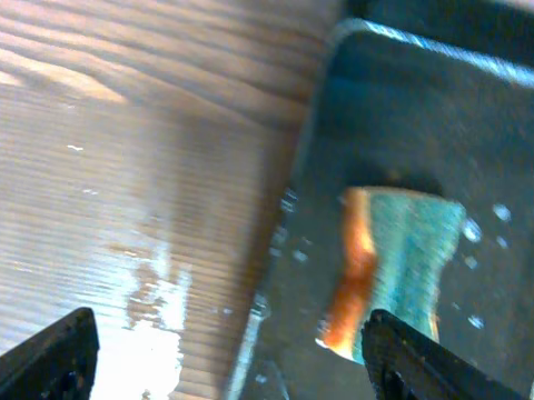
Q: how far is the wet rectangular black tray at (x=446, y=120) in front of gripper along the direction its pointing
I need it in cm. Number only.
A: 13.8
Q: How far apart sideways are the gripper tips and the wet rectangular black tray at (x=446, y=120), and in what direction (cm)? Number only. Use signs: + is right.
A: +12.6
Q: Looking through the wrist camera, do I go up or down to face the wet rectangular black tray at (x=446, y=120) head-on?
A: up
